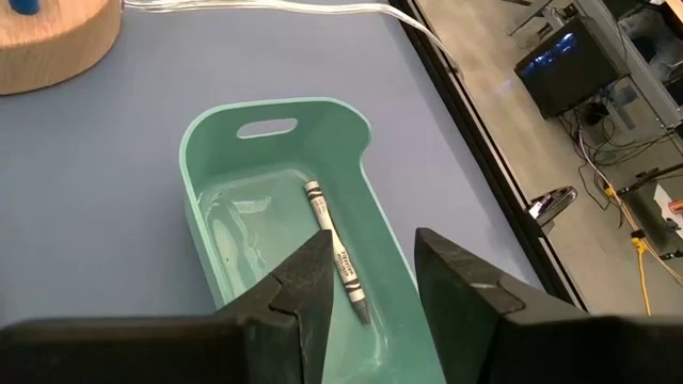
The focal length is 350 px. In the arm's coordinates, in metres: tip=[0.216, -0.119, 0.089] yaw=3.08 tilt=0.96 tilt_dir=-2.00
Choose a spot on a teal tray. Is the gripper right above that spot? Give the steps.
Teal tray: pixel (203, 160)
Where the gripper would land: (273, 307)
Error right in the picture ≈ -0.053 m
Error up in the picture ≈ 0.057 m
Picture right, in the arm's axes = (cos(yaw), sin(yaw)) = (cos(3.08), sin(3.08)) = (-0.998, 0.062)
Picture up, in the arm's axes = (-sin(yaw), cos(yaw)) = (-0.062, -0.998)
Move = error right · picture right + error up · picture up = -0.053 · (-0.998, 0.062) + 0.057 · (-0.062, -0.998) = (0.049, -0.060) m
Target = tip + move = (0.216, -0.119) + (0.049, -0.060) = (0.265, -0.179) m
Length of the move = √(0.049² + (-0.060)²) = 0.077 m
Lined up (within 0.02 m)? 0.077 ≥ 0.02, so no
